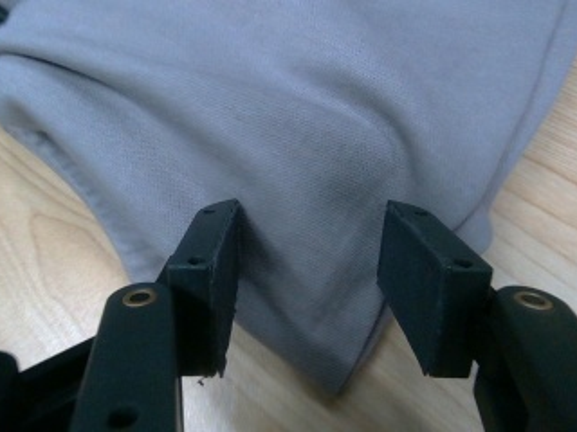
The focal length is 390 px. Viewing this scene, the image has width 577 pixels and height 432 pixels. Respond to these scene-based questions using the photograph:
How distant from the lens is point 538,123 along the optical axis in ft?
0.422

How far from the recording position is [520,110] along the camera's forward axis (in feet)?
0.404

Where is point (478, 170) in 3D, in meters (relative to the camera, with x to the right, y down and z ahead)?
(0.053, -0.013, 0.112)

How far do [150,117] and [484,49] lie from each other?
11.7cm

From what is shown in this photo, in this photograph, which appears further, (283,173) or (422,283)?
(283,173)

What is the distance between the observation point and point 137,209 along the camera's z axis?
0.109 meters

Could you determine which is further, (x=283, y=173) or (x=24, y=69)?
(x=24, y=69)

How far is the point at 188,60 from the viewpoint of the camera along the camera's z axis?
129mm

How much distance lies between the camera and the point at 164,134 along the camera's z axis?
119mm

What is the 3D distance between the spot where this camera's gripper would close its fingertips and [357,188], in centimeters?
2.2

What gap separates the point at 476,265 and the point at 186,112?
0.088 m

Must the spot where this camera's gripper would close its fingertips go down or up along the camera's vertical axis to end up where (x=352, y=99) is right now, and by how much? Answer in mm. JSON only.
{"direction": "up", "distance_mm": 40}

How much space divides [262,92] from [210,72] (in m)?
0.022

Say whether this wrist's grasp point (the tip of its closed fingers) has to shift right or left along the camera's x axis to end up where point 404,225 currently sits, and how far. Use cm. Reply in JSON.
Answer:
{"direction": "right", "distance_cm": 2.1}

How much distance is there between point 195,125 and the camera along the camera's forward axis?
115 mm

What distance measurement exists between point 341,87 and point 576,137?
88 millimetres

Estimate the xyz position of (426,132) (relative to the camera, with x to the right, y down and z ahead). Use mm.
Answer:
(38, -23, 110)

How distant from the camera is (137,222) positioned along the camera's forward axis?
110 millimetres

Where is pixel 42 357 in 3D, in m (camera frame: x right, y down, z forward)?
(-0.076, 0.044, 0.117)

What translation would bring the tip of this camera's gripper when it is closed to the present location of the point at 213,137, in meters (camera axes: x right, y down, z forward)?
(-0.026, -0.029, 0.000)

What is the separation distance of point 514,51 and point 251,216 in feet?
0.362

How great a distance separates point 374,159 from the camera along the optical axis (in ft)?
0.343

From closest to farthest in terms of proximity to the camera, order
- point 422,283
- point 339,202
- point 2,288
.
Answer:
1. point 422,283
2. point 339,202
3. point 2,288

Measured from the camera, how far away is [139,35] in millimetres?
138

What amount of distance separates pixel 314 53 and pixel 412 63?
0.118 ft

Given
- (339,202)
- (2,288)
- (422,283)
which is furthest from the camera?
(2,288)

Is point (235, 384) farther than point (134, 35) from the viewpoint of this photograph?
No
